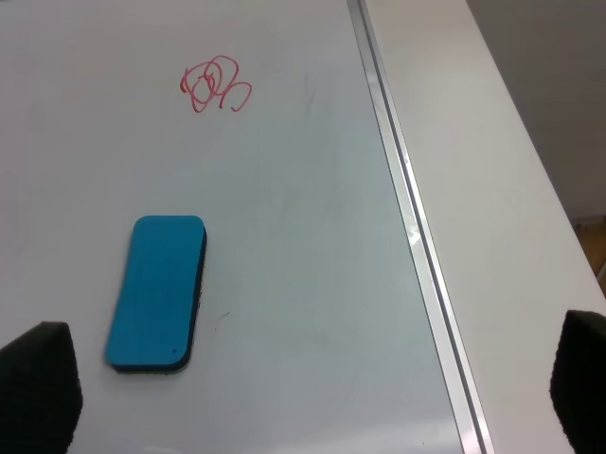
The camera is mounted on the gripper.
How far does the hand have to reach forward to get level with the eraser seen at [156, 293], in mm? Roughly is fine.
260 millimeters.
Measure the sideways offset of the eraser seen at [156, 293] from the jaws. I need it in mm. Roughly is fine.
106 millimeters to the left.
